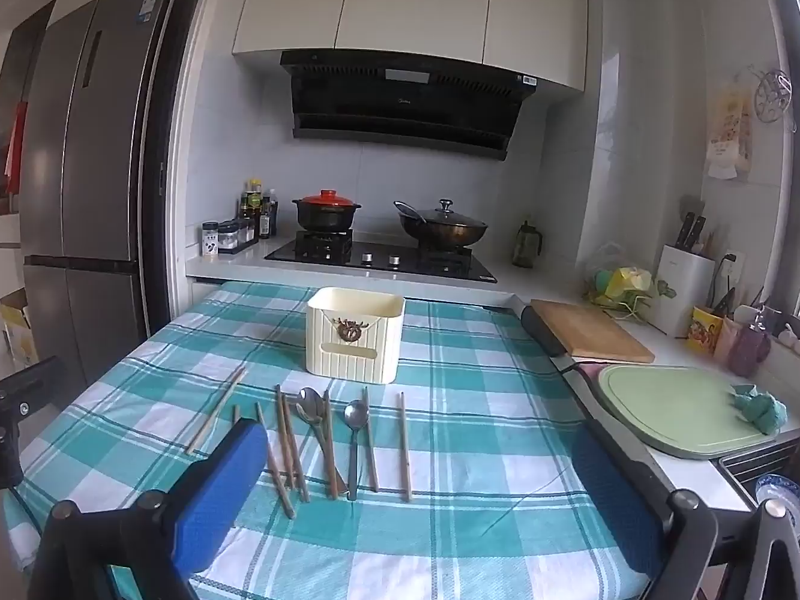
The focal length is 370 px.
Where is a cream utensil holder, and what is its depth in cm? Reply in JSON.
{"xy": [356, 327], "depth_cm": 59.7}
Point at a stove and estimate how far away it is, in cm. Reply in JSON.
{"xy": [339, 249], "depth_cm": 129.3}
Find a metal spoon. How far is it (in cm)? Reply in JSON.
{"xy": [356, 411], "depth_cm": 52.4}
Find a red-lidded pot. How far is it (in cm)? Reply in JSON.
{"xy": [326, 211], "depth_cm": 122.3}
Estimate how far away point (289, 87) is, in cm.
134.9
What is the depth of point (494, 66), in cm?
103.6
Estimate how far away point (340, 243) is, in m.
1.304
